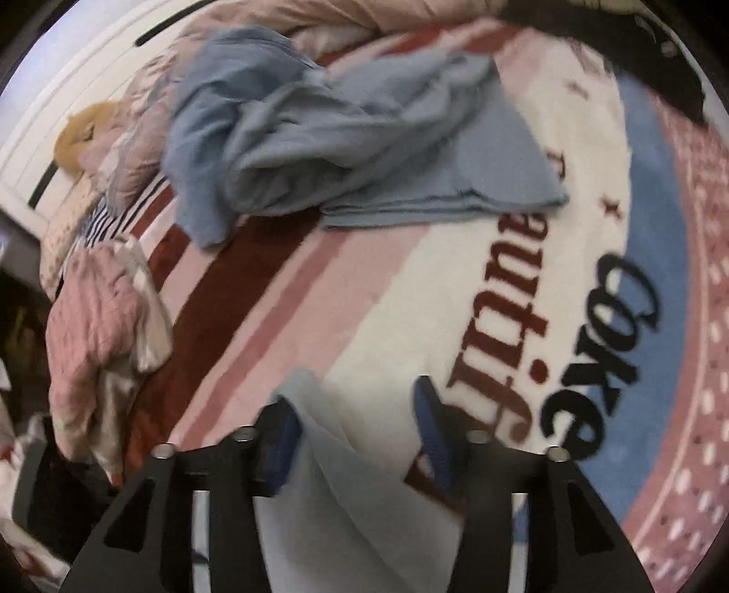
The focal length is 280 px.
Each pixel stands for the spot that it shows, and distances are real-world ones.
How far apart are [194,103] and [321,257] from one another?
0.175m

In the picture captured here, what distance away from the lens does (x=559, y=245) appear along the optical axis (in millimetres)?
147

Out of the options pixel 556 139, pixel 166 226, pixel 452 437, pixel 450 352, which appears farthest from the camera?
pixel 166 226

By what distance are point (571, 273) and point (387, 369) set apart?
132 mm

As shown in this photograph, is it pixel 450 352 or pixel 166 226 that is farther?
pixel 166 226

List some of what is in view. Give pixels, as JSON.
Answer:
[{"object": "tan plush toy", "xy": [87, 132]}, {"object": "pink quilt", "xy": [96, 329]}, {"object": "pants", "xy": [346, 479]}]

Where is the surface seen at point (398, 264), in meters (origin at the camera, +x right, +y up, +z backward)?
(0.025, 0.029, -0.174)

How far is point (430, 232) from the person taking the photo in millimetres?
176

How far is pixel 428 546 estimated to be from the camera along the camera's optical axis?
0.095 m

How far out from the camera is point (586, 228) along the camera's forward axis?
143 mm

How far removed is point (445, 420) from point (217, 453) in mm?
70

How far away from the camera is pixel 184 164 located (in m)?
0.171

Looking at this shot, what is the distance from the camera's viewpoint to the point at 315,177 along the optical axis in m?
0.180

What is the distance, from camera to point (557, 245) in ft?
0.484

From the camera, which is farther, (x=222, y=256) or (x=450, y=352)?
(x=222, y=256)

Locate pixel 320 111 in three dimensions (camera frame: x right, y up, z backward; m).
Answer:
(-0.026, 0.136, -0.157)

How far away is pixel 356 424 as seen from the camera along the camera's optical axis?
0.147 meters

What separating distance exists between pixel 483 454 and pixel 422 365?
8.5cm
